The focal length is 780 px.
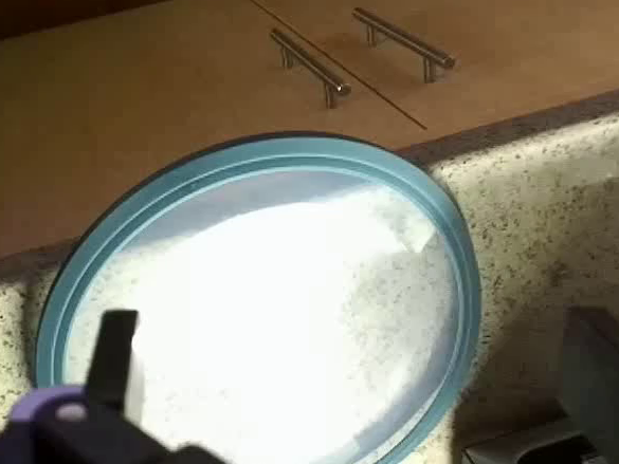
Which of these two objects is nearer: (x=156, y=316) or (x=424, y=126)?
(x=156, y=316)

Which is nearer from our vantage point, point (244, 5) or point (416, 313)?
point (416, 313)

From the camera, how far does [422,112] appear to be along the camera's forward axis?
0.638 metres

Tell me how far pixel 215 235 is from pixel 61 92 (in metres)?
0.502

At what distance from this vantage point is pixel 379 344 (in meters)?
0.529

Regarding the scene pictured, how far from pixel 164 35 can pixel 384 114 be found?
0.477 metres

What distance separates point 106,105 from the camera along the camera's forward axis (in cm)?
80.8

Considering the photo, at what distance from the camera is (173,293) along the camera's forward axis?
46.5cm

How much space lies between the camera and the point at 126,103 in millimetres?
804

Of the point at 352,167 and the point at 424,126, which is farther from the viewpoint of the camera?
the point at 424,126

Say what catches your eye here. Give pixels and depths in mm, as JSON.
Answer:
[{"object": "lid", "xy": [398, 303], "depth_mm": 517}]

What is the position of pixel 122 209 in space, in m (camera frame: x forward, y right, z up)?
(0.433, -0.107, 0.013)

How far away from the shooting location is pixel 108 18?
1176 millimetres

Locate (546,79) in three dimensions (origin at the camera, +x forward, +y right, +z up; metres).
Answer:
(0.650, 0.185, 0.120)

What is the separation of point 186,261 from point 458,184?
0.555 ft

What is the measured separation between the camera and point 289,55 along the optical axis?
0.813 meters

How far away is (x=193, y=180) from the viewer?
17.34 inches

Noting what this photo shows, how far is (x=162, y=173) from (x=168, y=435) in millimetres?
186
